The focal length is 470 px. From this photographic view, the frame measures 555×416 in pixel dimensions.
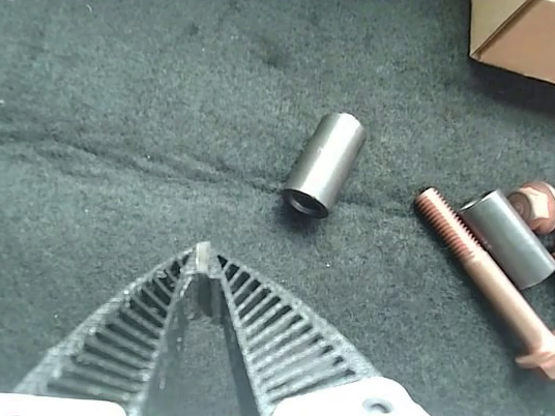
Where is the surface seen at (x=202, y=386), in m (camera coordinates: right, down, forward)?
(-0.022, 0.053, 0.140)

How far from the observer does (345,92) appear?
186mm

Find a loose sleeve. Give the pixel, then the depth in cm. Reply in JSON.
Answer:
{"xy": [323, 165], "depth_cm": 15.4}

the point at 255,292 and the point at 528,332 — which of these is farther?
the point at 528,332

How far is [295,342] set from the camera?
0.10 meters

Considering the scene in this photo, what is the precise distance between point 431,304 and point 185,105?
111mm

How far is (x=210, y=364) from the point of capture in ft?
0.47

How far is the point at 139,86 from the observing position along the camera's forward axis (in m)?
0.16

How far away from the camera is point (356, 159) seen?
0.582ft

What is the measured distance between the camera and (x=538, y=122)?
0.679ft

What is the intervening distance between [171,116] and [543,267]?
135mm

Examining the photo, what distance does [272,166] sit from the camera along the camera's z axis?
16.8cm

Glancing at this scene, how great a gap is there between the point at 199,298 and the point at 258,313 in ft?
0.07

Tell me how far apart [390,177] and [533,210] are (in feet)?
0.16

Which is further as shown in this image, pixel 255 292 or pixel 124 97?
pixel 124 97

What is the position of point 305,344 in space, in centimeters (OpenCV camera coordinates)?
(0.6, 2.7, 9.6)

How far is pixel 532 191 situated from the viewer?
0.17 metres

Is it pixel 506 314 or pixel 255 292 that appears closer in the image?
pixel 255 292
